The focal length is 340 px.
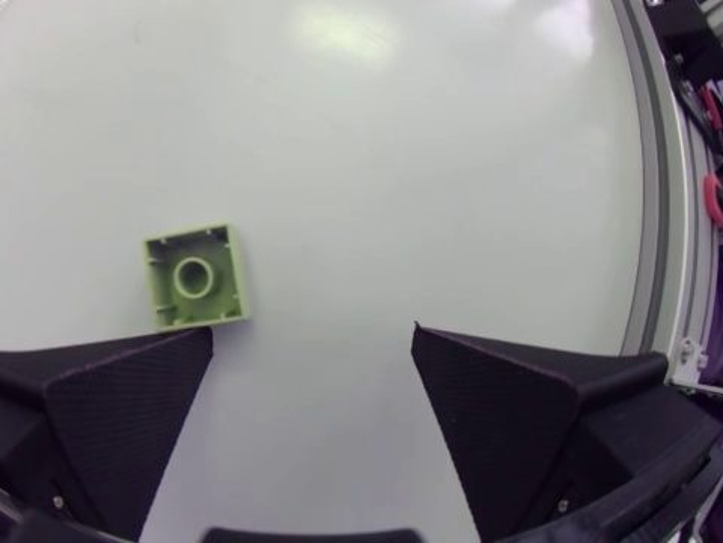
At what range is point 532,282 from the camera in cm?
14.9

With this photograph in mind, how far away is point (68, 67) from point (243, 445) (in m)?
0.207

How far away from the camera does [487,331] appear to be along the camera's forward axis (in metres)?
0.144

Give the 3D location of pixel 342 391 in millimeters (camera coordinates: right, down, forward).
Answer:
(-6, 48, 131)

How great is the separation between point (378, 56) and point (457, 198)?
0.243 feet

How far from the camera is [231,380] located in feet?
0.401

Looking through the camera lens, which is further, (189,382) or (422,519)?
(422,519)

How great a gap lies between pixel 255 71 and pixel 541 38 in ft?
0.584

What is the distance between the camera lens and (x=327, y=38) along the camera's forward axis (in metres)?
0.130

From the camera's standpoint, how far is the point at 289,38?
12.7cm

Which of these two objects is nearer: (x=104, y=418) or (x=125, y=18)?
(x=104, y=418)

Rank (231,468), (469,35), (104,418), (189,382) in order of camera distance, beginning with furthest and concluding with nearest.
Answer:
(469,35), (231,468), (189,382), (104,418)

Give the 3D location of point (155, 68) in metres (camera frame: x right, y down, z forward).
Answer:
(-0.091, -0.093, 0.115)

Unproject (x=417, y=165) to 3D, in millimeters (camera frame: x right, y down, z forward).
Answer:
(25, -44, 138)

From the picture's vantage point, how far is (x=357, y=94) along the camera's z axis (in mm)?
133

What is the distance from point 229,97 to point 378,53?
7.1cm

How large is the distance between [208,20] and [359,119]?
9.2cm

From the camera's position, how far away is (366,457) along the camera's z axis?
133mm

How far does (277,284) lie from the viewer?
0.414 feet

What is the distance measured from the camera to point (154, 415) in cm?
7.2

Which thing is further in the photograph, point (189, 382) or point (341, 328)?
point (341, 328)

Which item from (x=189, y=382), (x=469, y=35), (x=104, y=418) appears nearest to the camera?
(x=104, y=418)

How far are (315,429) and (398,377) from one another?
0.040 metres
